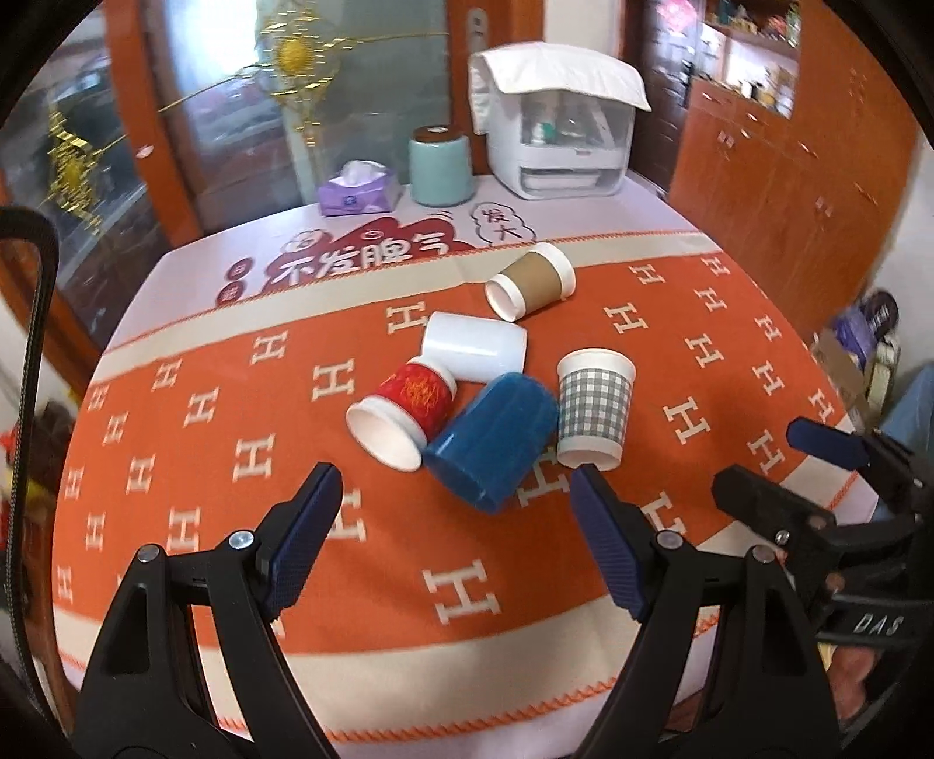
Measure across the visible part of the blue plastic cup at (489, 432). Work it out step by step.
True span ≈ 7.2 cm
Endpoints: (462, 411), (532, 466)
Span in pixels = √((532 - 462)² + (466 - 411)²) = 89 px
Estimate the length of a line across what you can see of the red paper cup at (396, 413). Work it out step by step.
True span ≈ 10.2 cm
Endpoints: (373, 456), (428, 358)
Span in pixels = √((428 - 373)² + (456 - 358)²) = 112 px
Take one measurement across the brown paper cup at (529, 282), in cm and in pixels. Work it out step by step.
True span ≈ 6.0 cm
Endpoints: (513, 262), (546, 304)
Span in pixels = √((546 - 513)² + (304 - 262)²) = 53 px
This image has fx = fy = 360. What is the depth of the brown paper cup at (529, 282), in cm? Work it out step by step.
Distance from the camera = focal length · true span / span in pixels = 360 · 6.0 / 53 = 40.8 cm
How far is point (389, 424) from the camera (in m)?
0.263
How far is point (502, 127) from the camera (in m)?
0.546
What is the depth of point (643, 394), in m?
0.348
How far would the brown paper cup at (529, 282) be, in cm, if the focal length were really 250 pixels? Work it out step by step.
Distance from the camera = focal length · true span / span in pixels = 250 · 6.0 / 53 = 28.3 cm
